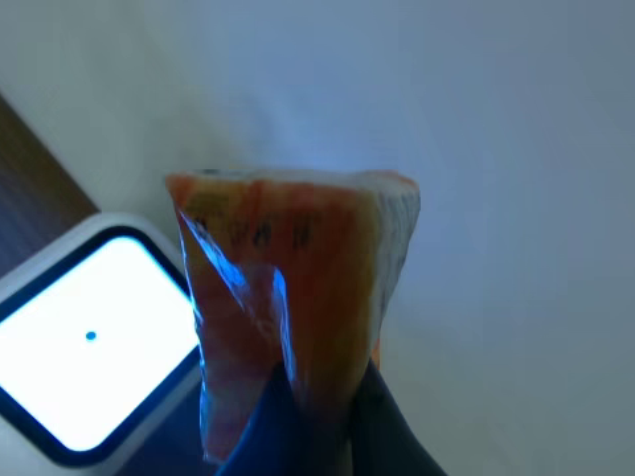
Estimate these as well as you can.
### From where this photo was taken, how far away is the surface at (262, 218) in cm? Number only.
7.2

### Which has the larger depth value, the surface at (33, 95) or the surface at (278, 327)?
surface at (33, 95)

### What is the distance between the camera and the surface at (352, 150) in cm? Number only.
19.4

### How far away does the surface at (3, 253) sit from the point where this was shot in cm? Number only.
23.3

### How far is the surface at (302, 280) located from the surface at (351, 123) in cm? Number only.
13.1

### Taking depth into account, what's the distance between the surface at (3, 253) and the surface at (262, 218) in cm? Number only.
23.0

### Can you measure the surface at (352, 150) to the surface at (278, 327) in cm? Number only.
12.8

